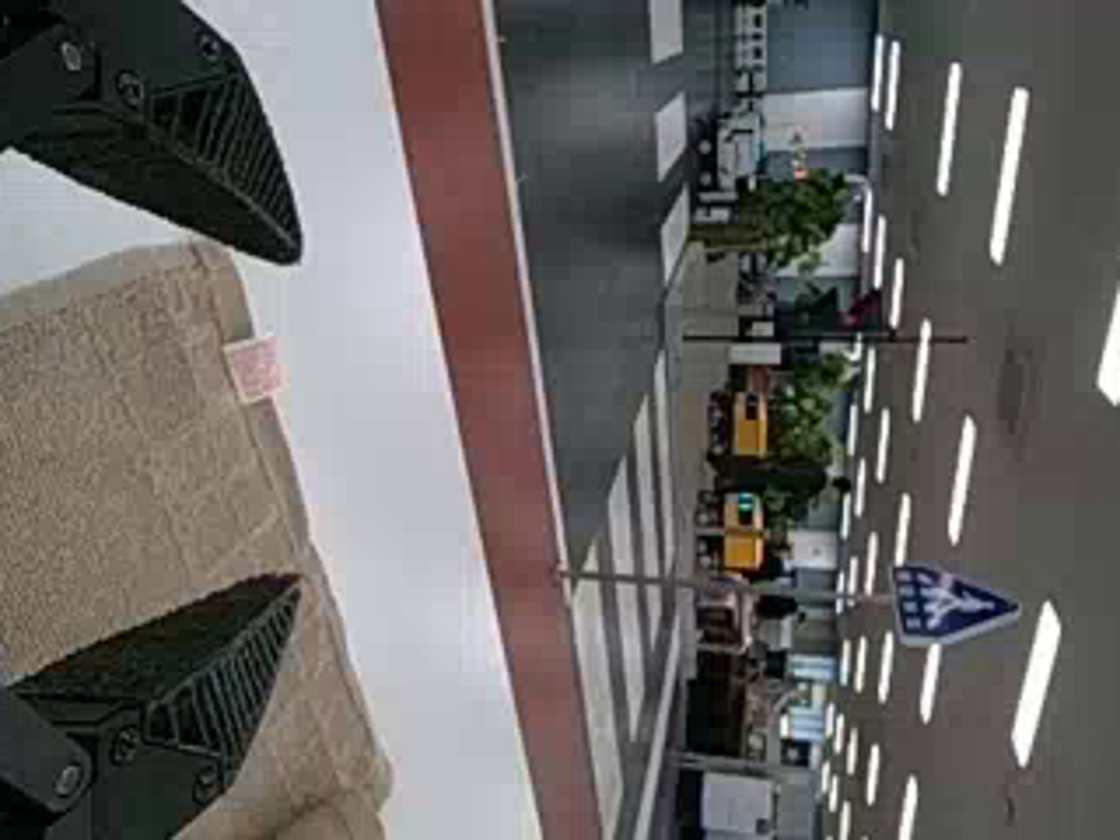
Q1. Counting pixel rows from the top of the image, which of the blue sign at pixel (946, 607) or the pinkish tag at pixel (253, 358) has the lower row index?
A1. the pinkish tag

Q2. If the aim is to nudge the pinkish tag at pixel (253, 358) so it ends up further from the blue sign at pixel (946, 607), should the gripper contact the pinkish tag at pixel (253, 358) on its left or right side from the camera's perspective?
A2. right

Q3. Which side of the blue sign at pixel (946, 607), right or left from the camera's view, can a gripper come in from sideways with no risk of bumping the pinkish tag at pixel (253, 358)?
A3. right

Q4. For a time-of-flight sensor at the lens, would the blue sign at pixel (946, 607) or the pinkish tag at pixel (253, 358) return its echo later? Answer the blue sign at pixel (946, 607) or the pinkish tag at pixel (253, 358).
A4. the blue sign

